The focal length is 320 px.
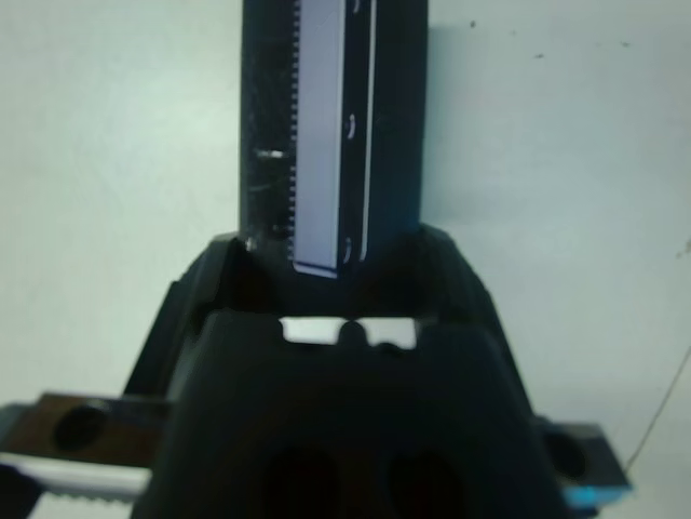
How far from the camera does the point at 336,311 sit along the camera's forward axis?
3.86 inches

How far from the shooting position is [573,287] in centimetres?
15.6

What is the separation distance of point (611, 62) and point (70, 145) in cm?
26.0

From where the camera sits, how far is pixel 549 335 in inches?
6.44

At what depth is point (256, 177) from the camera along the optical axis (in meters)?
0.099

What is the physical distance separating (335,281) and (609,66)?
0.498 ft

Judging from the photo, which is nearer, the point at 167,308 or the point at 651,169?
the point at 167,308

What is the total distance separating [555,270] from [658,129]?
0.074 m

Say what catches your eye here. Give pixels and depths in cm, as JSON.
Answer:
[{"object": "lid", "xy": [329, 130], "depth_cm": 9.1}]

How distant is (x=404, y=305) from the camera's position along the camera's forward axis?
102mm

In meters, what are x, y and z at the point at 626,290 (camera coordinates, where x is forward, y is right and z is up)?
(0.154, 0.147, -0.014)

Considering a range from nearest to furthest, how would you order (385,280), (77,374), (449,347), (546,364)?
(449,347) → (385,280) → (546,364) → (77,374)

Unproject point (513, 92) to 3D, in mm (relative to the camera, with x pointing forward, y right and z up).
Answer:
(139, 82, 74)

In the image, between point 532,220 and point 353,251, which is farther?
point 532,220

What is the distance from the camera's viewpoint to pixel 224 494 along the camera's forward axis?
0.037 meters

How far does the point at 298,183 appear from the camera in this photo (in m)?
0.095

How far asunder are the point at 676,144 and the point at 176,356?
212mm

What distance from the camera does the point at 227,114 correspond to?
153mm
